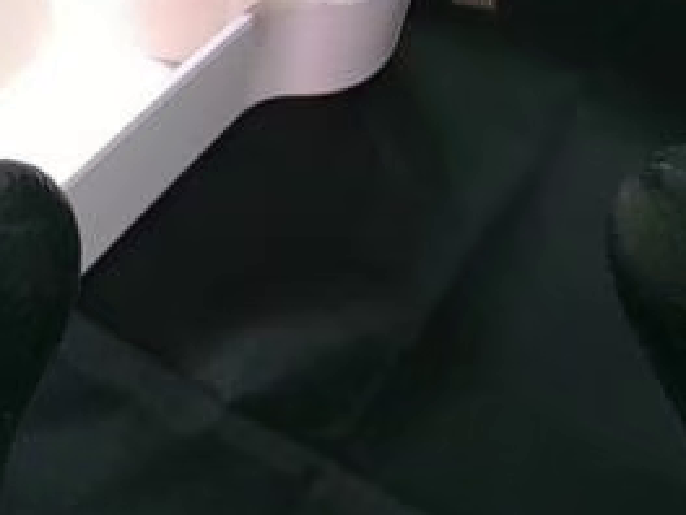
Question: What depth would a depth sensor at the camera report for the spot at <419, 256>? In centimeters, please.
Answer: 24.5

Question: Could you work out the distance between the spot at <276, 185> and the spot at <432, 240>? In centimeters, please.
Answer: 3.8

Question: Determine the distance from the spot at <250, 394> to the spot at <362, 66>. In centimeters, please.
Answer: 7.9

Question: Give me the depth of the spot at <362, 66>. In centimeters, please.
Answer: 24.7

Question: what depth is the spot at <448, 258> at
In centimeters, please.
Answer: 24.5

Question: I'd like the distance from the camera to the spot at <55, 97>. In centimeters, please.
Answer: 23.1

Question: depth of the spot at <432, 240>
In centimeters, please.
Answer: 24.7

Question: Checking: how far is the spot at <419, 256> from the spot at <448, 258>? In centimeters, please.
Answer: 0.6

